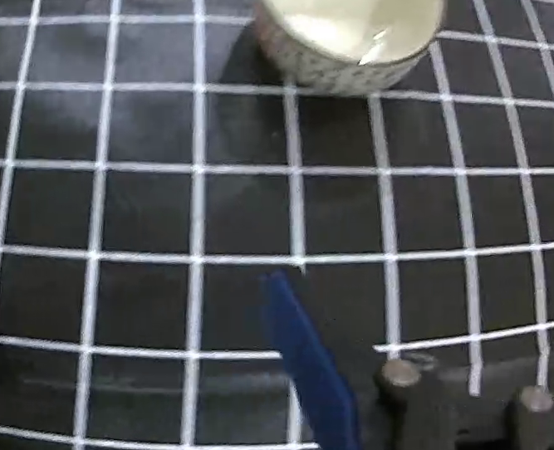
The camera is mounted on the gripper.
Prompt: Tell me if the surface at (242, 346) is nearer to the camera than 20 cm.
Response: nope

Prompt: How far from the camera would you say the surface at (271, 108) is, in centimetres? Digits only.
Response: 26.8

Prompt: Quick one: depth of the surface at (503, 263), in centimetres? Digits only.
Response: 27.2

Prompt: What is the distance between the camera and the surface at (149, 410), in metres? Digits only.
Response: 0.221

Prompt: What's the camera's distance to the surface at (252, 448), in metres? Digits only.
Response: 0.225

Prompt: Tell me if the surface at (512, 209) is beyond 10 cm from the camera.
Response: yep

